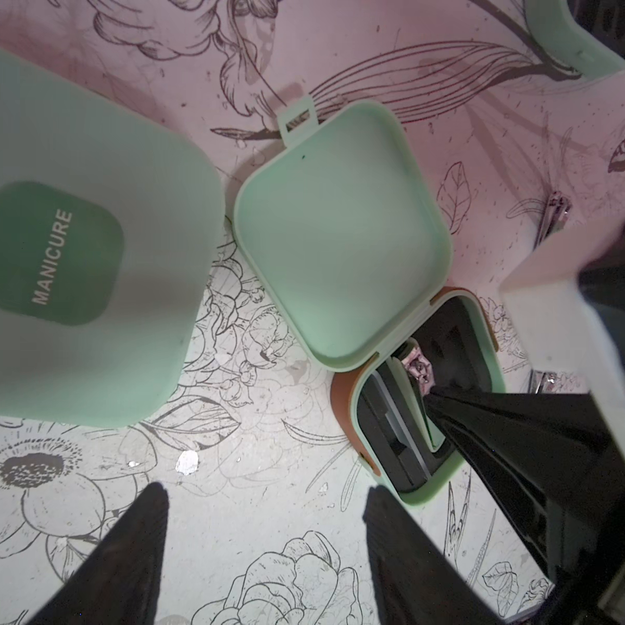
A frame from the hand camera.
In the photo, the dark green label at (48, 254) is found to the left of the gripper.
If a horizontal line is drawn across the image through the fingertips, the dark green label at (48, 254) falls above it.
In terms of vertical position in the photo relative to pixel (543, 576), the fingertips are further up.
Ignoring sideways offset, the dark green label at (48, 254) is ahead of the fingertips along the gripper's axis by 5.0 cm.
